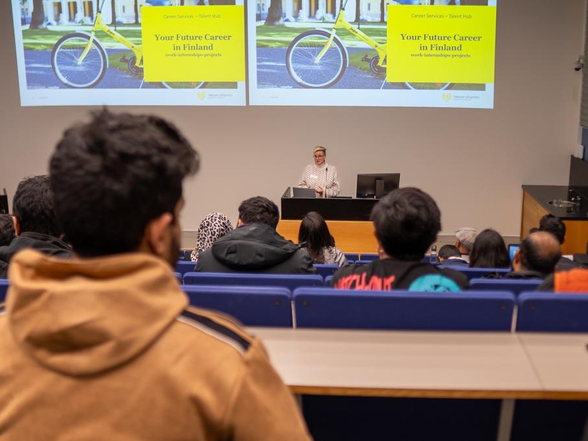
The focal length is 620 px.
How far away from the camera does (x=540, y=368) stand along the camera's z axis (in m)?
1.61

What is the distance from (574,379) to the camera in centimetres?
155

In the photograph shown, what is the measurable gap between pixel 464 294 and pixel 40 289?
4.62 feet

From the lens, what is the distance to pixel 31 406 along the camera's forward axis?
83 centimetres

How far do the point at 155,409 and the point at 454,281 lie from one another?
169 cm

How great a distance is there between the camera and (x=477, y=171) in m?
7.74

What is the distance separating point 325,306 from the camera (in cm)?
196

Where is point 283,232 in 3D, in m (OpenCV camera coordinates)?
(-0.11, 0.12, 6.43)

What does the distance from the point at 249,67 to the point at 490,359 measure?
6450mm

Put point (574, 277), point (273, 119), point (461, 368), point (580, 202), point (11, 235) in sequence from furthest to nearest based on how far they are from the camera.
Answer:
1. point (273, 119)
2. point (580, 202)
3. point (11, 235)
4. point (574, 277)
5. point (461, 368)

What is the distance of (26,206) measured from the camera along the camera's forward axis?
2.56 meters

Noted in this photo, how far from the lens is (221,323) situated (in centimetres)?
87

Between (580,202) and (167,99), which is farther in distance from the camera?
(167,99)

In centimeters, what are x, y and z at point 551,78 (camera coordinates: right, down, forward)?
(307, -169, 741)

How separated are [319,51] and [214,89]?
4.51 feet

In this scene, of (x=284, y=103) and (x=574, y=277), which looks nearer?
(x=574, y=277)

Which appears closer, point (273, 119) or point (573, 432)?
point (573, 432)

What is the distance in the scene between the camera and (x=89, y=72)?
7857 millimetres

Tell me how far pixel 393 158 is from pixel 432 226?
18.0ft

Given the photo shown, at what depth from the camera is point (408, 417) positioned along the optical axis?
1.87 m

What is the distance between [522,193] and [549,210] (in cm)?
138

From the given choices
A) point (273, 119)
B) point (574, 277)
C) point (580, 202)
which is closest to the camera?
point (574, 277)

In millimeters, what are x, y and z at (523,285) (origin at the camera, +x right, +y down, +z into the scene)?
(1059, 301, 2867)
